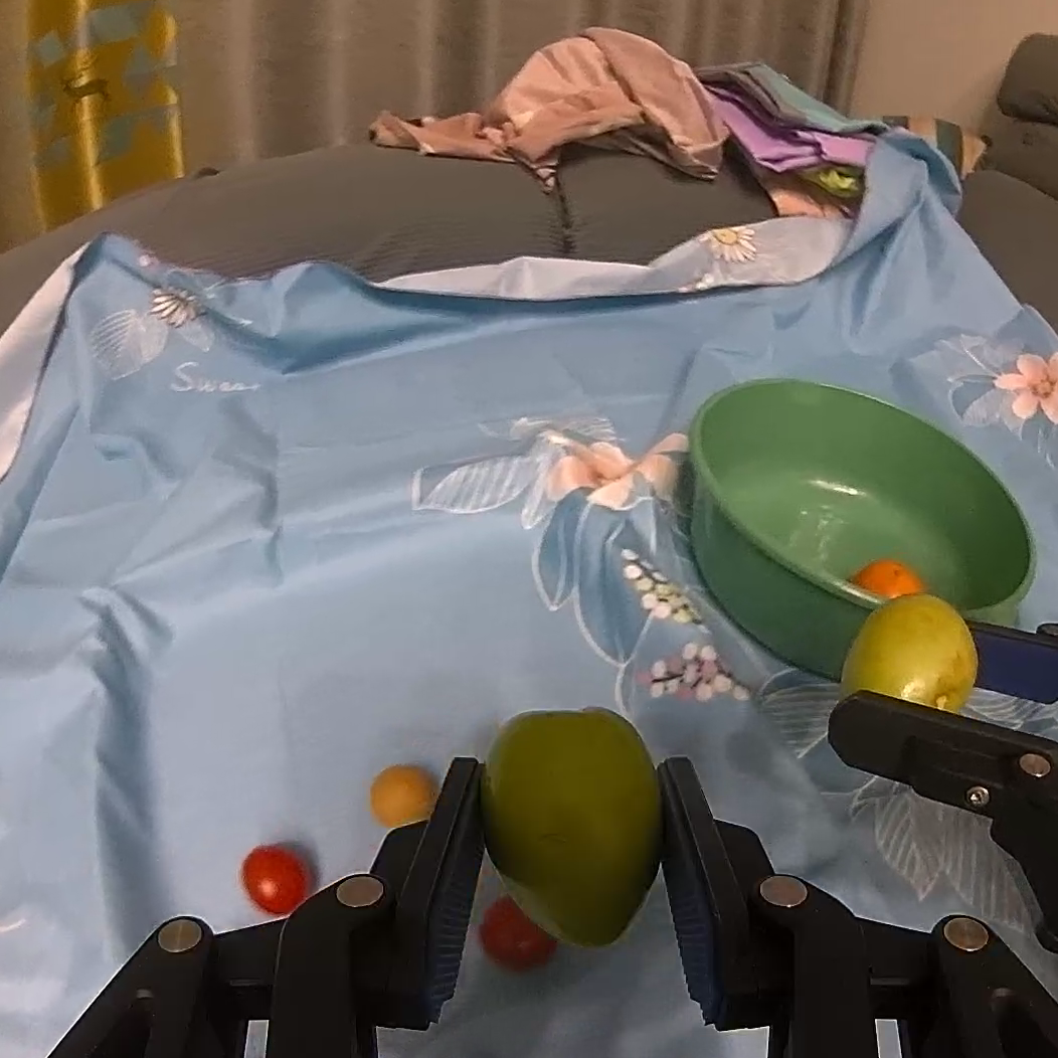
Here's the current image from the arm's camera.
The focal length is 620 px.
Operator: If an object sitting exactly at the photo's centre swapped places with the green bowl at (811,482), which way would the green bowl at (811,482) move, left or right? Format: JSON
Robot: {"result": "left"}
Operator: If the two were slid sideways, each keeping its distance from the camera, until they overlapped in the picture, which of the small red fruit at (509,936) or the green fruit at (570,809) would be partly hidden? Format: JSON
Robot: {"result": "the small red fruit"}
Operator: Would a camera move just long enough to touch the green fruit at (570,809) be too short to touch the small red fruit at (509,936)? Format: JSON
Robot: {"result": "yes"}
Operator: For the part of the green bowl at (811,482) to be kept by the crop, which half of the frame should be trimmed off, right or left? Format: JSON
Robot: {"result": "left"}
